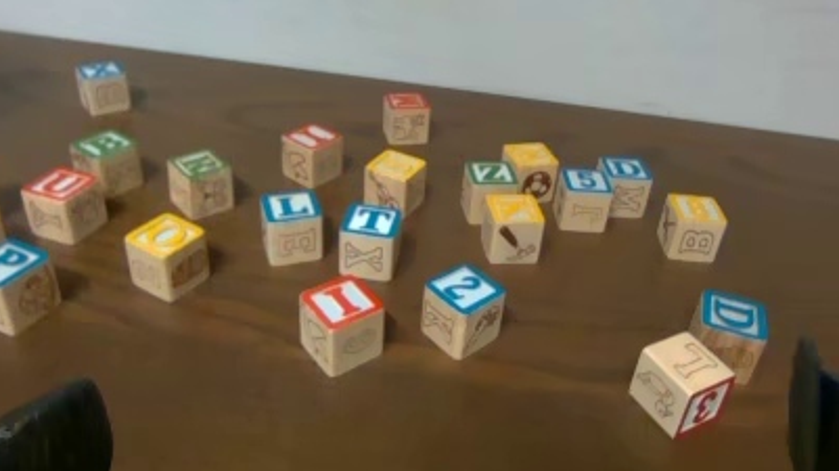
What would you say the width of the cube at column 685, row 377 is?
Looks like 4.4 cm.

